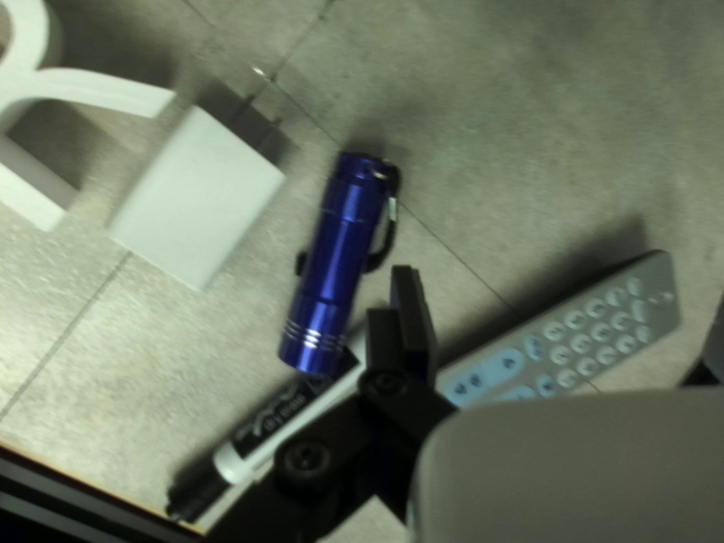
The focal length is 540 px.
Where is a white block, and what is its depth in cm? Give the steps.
Position in the image: (209, 183)
Opposite edges: (152, 263), (240, 139)
Apparent size = sqrt((240 - 152)^2 + (263 - 139)^2) = 152 px
Real size ≈ 5.1 cm
Distance = focal length * real size / apparent size = 540 * 5.1 / 152 = 18.1 cm
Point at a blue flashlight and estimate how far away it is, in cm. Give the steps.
Position in the image: (363, 183)
Opposite edges: (299, 369), (381, 159)
Apparent size = sqrt((381 - 299)^2 + (369 - 159)^2) = 225 px
Real size ≈ 8.7 cm
Distance = focal length * real size / apparent size = 540 * 8.7 / 225 = 20.9 cm
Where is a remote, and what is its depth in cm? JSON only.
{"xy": [584, 336], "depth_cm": 26.1}
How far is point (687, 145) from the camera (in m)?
0.286
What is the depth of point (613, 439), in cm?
7.5
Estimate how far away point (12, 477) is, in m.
0.210
